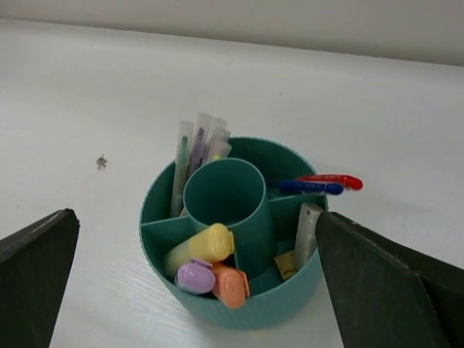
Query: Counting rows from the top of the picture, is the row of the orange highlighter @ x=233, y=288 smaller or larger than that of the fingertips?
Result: The row number is larger for the orange highlighter @ x=233, y=288.
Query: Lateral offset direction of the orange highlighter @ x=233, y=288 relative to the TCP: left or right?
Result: Right for the orange highlighter @ x=233, y=288.
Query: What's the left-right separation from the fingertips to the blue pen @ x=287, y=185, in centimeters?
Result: It comes to 7.2cm right.
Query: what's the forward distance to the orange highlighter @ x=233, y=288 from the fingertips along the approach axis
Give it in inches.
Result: Approximately 0.9in.
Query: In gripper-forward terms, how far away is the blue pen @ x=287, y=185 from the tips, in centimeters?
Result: 11.3cm forward.
